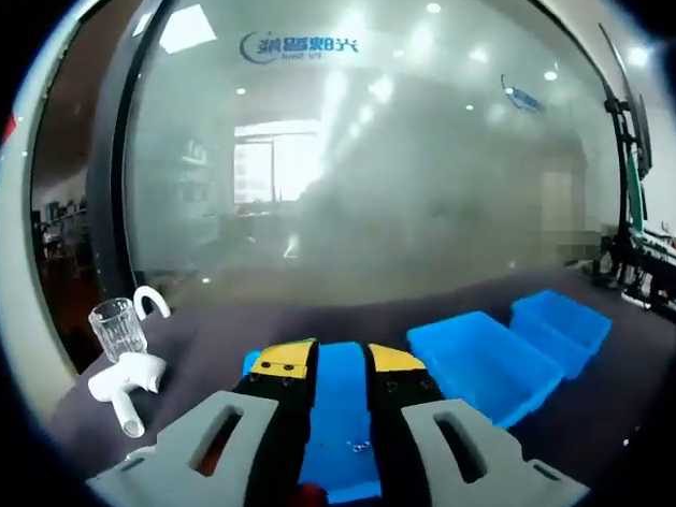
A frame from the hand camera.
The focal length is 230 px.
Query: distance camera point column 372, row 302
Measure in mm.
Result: Point column 372, row 302 has a depth from the camera of 449mm.
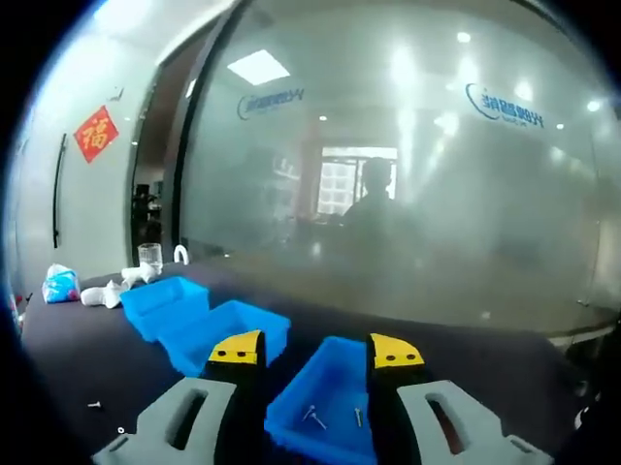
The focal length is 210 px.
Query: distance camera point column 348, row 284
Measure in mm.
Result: Point column 348, row 284 has a depth from the camera of 459mm.
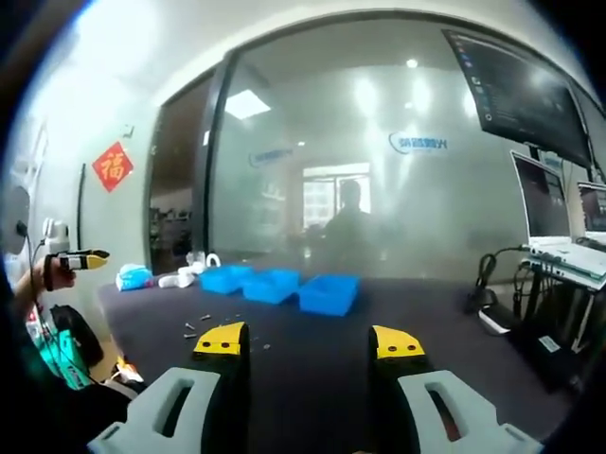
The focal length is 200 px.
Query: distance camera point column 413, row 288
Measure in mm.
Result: Point column 413, row 288 has a depth from the camera of 572mm.
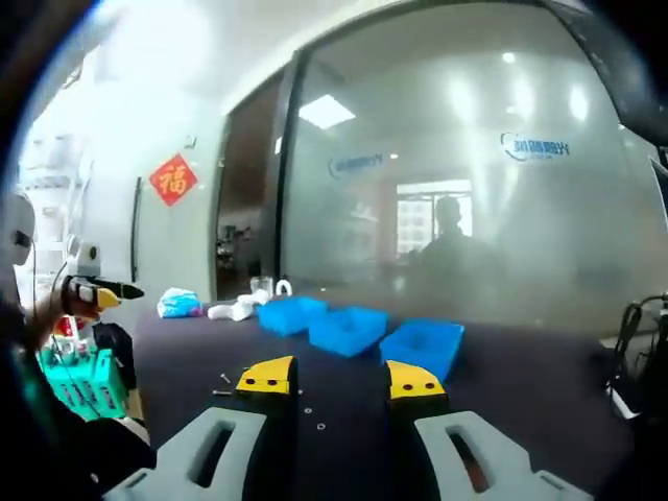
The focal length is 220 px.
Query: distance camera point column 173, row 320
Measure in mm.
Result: Point column 173, row 320 has a depth from the camera of 459mm.
